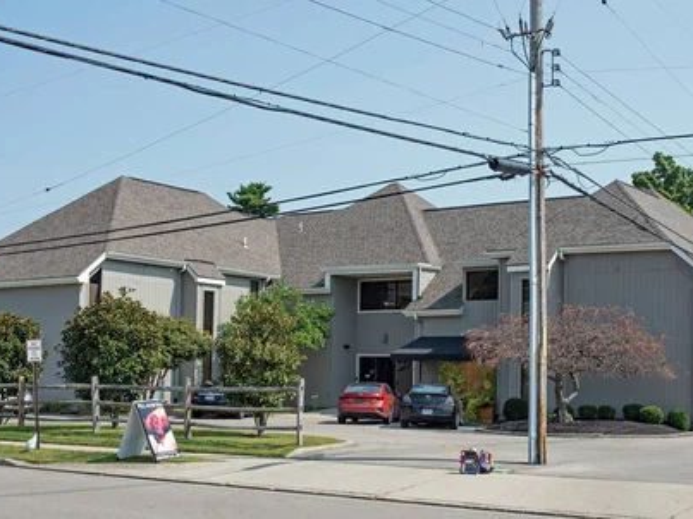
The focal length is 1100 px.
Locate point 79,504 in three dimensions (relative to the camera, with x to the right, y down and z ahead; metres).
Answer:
(-3.67, 3.37, 15.11)

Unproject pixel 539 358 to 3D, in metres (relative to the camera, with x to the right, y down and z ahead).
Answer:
(3.80, 1.95, 21.82)

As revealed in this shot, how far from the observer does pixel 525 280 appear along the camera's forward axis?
3820 centimetres

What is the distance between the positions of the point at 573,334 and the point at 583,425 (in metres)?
2.76

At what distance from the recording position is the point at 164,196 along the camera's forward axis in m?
46.4

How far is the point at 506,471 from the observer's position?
20.1m

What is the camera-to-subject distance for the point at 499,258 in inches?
1551

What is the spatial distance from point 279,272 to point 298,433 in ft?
77.0

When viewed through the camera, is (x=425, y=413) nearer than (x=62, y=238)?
Yes

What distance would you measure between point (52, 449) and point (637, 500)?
13583 mm

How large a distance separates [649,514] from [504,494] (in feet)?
8.49

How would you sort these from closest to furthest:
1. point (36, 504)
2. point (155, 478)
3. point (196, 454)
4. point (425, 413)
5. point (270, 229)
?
point (36, 504)
point (155, 478)
point (196, 454)
point (425, 413)
point (270, 229)

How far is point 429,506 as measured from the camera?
16.1 meters

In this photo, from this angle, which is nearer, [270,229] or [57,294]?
[57,294]

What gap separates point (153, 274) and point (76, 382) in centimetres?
1100

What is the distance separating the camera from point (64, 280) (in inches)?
1570

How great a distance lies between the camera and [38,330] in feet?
120

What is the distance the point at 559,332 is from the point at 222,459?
1491cm

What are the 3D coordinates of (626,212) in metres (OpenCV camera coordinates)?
(9.71, -1.64, 38.35)

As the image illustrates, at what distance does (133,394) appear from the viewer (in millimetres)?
30968

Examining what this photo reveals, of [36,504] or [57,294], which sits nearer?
[36,504]

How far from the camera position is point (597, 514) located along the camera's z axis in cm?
1518

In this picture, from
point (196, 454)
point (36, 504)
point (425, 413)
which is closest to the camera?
point (36, 504)
